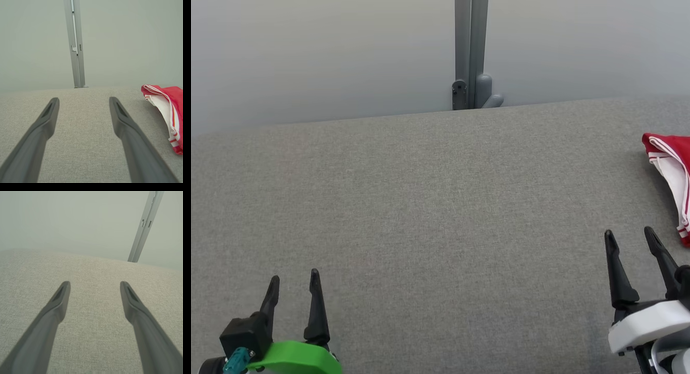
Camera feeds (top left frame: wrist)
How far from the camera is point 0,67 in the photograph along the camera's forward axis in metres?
0.672

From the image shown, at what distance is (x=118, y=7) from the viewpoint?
550 millimetres

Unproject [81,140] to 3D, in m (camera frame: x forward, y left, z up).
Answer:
(0.264, 0.023, -0.105)

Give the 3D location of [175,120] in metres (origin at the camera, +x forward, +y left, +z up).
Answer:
(0.246, -0.155, -0.055)

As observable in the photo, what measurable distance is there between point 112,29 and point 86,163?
56.0 centimetres

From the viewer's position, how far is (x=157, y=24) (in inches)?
22.78

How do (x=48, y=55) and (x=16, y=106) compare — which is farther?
(x=48, y=55)

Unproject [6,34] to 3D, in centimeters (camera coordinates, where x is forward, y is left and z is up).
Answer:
(59.2, 43.4, 29.5)

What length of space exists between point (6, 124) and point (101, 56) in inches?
19.74

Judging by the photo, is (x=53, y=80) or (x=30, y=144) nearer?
(x=30, y=144)

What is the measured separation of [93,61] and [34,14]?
0.359 metres

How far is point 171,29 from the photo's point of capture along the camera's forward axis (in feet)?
1.928

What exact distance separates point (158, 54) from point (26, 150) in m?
0.703

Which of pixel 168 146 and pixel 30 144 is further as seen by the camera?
pixel 168 146

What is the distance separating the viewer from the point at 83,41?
60.9 centimetres

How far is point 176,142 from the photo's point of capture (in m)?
0.242

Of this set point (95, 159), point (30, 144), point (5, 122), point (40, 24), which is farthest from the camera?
point (40, 24)

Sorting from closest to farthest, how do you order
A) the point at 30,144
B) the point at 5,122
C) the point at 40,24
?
the point at 30,144
the point at 5,122
the point at 40,24

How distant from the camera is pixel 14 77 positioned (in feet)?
2.280

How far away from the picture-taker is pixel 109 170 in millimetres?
216

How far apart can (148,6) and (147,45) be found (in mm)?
160

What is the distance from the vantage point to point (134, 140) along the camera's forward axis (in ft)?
0.241

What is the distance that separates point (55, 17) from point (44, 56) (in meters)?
0.193
